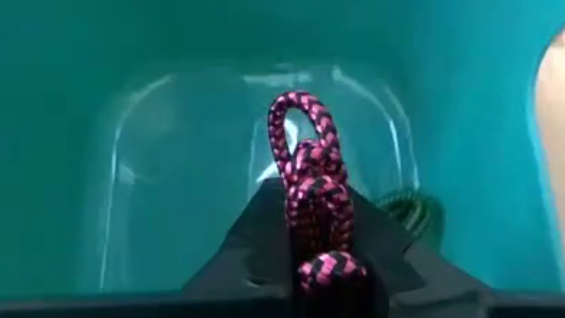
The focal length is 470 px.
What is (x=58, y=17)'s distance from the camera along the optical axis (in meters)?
0.159

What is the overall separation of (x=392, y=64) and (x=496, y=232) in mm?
86

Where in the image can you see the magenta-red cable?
(310, 186)

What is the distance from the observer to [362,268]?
7.0 cm

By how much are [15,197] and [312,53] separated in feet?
0.449

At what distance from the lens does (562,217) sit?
0.720 ft

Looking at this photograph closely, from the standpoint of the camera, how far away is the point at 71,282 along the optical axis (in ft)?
0.640

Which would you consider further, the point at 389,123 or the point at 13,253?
the point at 389,123

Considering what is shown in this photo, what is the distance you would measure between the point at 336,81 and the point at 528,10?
0.100m

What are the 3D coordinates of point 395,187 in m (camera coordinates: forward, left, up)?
(0.217, -0.052, -0.013)

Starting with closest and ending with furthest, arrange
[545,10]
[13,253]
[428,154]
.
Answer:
[545,10] < [13,253] < [428,154]

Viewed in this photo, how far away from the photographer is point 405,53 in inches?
7.87

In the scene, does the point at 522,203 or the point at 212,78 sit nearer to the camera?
the point at 522,203

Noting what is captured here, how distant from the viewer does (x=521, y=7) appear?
0.141m

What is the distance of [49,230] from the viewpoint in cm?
17.9

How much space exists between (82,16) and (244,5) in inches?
2.44

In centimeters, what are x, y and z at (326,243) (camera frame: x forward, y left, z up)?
(8.3, -0.8, -1.5)

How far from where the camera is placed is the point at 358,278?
0.230ft
